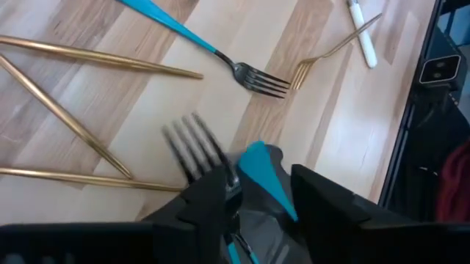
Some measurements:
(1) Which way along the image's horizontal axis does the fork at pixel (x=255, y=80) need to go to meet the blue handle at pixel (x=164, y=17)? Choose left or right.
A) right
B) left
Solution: B
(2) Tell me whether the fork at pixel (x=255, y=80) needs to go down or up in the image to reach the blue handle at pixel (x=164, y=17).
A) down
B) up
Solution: B
